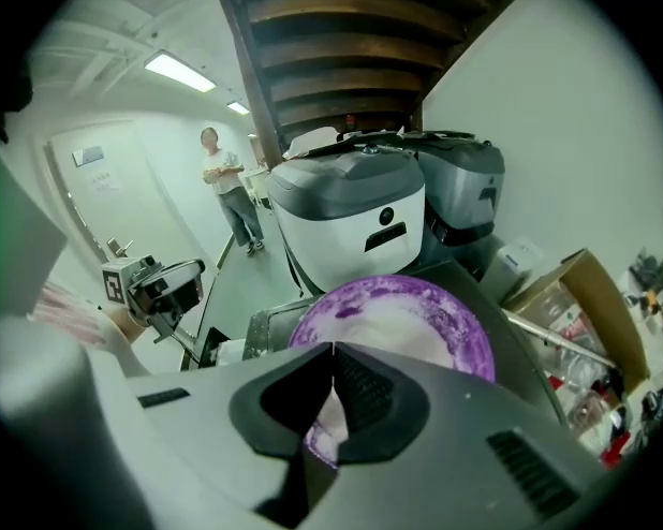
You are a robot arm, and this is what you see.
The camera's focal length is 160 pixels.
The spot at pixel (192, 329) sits 1.34 m from the camera.
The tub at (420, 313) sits 0.17 m from the camera.
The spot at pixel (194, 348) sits 1.27 m from the camera.
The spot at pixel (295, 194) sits 0.38 m from the camera.
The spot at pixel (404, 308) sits 0.18 m from the camera.
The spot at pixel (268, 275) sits 1.82 m from the camera.
